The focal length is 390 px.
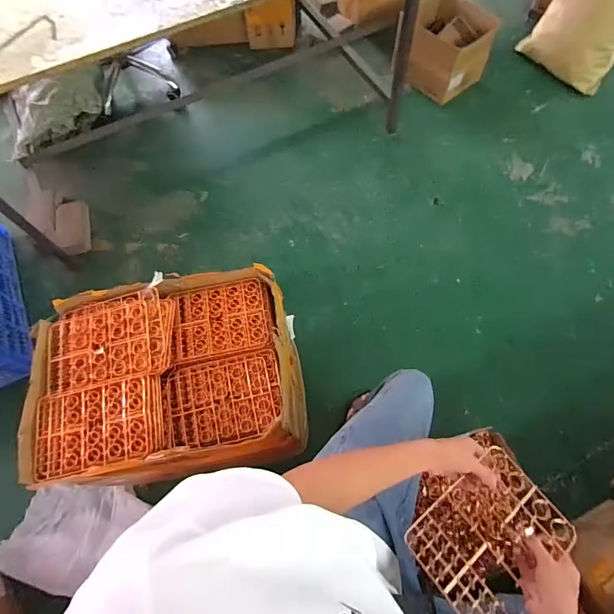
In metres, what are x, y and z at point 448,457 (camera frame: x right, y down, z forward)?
(0.207, 0.219, 0.561)

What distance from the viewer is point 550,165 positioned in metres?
1.516

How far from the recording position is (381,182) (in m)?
1.498

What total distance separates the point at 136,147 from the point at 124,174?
0.112 metres

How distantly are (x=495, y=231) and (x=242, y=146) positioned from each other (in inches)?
42.52

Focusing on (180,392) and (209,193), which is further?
(209,193)

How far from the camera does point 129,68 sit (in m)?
1.695

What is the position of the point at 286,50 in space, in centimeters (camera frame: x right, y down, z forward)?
(-9.4, -118.0, 178.5)

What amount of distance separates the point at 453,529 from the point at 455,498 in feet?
0.141

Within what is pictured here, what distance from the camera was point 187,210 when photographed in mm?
1488

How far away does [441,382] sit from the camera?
1202 millimetres

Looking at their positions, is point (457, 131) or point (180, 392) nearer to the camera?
point (180, 392)

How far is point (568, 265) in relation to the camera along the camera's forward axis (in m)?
1.384

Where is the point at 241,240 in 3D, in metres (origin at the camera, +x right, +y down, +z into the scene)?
(-0.244, -0.249, 1.446)

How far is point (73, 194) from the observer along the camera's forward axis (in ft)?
4.855

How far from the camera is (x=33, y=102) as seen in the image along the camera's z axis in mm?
1375

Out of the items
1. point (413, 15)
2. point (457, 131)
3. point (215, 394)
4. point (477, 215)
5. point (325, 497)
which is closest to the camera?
point (325, 497)

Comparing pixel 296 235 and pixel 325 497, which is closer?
pixel 325 497

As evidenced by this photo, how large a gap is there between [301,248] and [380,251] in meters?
0.289

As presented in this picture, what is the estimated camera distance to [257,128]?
1.604 meters

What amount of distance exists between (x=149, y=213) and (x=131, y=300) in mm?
743

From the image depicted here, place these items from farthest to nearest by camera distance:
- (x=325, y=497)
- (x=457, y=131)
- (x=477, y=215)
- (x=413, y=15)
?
1. (x=457, y=131)
2. (x=477, y=215)
3. (x=413, y=15)
4. (x=325, y=497)

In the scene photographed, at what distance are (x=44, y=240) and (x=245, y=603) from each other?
55.51 inches
